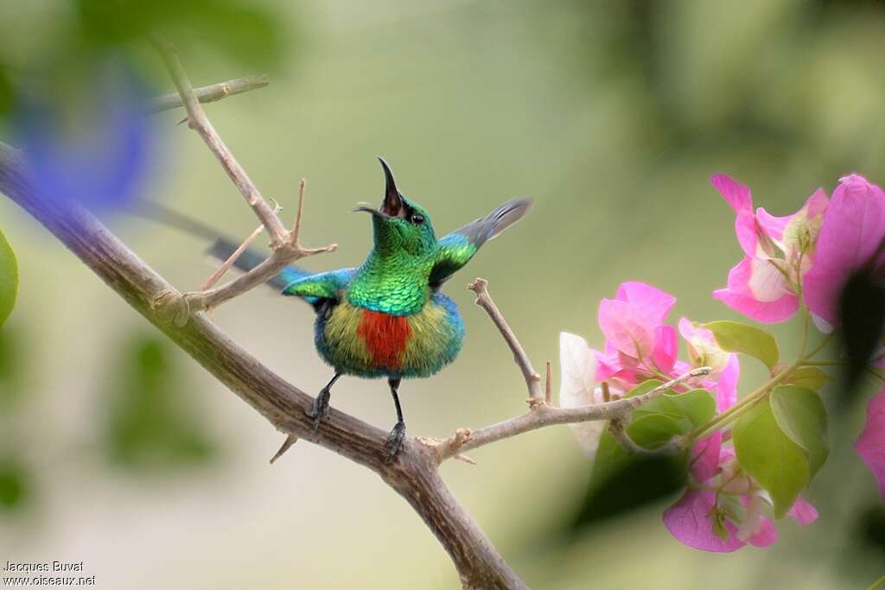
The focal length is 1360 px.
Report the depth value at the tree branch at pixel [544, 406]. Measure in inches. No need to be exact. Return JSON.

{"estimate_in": 17}

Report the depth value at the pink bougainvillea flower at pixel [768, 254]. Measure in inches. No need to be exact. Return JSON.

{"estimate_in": 14}

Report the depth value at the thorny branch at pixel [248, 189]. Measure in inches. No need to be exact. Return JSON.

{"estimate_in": 14}

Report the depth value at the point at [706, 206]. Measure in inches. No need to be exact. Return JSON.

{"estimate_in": 8}

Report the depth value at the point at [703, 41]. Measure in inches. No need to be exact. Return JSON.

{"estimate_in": 8}

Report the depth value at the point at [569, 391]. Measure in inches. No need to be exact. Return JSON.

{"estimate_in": 17}

